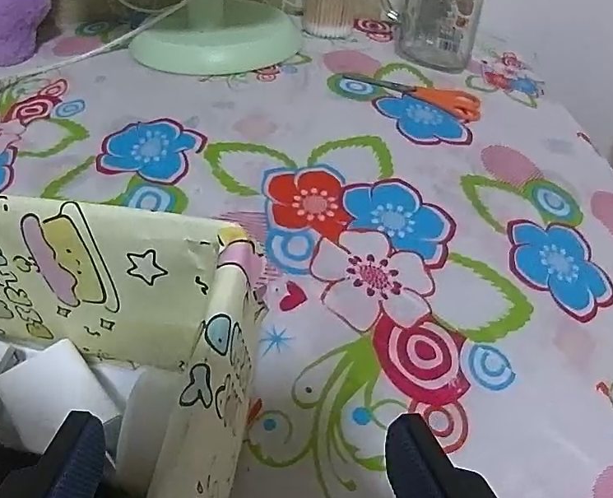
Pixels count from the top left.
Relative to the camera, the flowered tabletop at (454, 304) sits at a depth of 0.268 m.
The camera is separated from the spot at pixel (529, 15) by 0.580 m.
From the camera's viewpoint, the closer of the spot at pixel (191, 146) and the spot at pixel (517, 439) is the spot at pixel (517, 439).
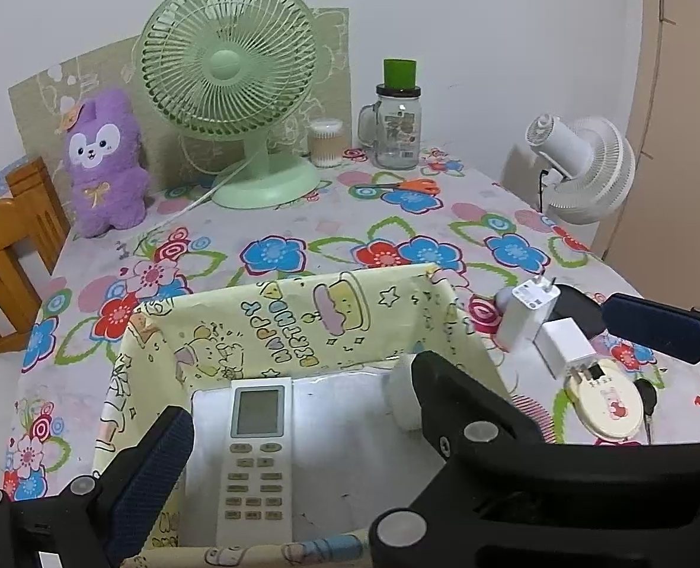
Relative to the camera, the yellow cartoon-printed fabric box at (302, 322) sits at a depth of 0.232 m.
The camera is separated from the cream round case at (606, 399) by 0.242 m.
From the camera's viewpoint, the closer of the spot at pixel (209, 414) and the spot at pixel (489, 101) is the spot at pixel (209, 414).
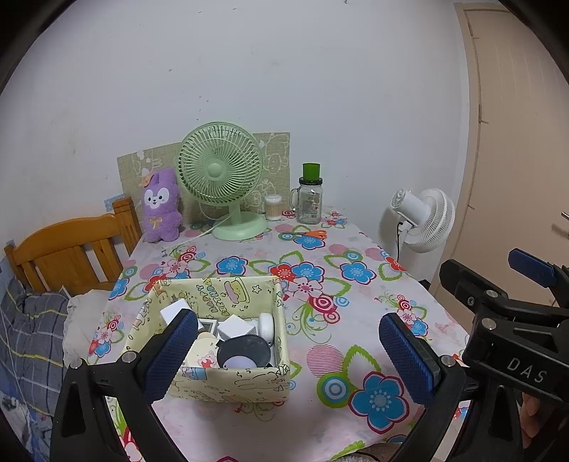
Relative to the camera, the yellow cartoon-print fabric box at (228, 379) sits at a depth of 0.185 m.
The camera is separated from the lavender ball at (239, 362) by 0.249 m.
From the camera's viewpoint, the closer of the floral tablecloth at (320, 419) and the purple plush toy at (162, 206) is the floral tablecloth.
